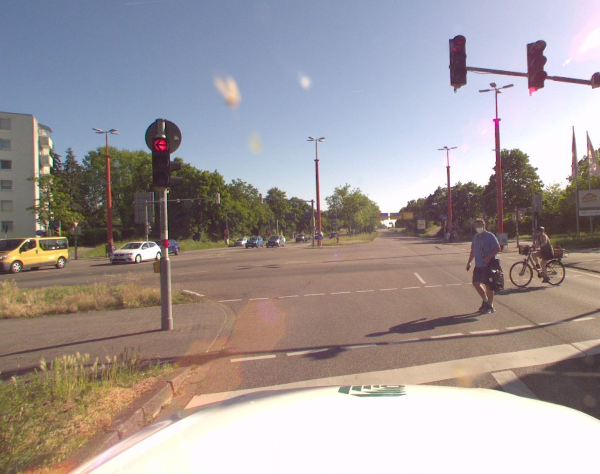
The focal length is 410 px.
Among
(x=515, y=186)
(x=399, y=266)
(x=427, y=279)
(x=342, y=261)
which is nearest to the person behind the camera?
(x=427, y=279)

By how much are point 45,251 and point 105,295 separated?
19.7 meters

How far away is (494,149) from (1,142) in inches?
2538

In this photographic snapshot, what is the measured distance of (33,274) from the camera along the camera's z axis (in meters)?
23.5

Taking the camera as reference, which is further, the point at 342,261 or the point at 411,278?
the point at 342,261

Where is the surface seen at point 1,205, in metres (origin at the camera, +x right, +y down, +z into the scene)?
(-39.44, -4.33, 62.68)

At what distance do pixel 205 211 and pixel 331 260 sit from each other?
53583mm

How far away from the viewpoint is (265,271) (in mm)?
17654

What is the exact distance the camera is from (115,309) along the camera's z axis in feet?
32.7

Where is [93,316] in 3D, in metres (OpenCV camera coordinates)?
(-4.04, 1.58, 9.07)

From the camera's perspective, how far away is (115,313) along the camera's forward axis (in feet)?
30.5

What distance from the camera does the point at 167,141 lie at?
7.08 meters

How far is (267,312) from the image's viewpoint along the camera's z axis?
333 inches

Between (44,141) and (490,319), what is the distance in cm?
7441

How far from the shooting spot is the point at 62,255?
28.3 meters

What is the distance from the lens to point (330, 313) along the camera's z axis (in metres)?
8.08

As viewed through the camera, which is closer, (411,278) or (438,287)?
(438,287)

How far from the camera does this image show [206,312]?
8.84 meters

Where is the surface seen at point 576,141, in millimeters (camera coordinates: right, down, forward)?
(23380, -7931, 30995)

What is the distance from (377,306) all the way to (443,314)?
1635 millimetres

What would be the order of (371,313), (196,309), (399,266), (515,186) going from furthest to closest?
(515,186)
(399,266)
(196,309)
(371,313)

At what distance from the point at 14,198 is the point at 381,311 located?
6830 cm

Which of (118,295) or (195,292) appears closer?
(118,295)
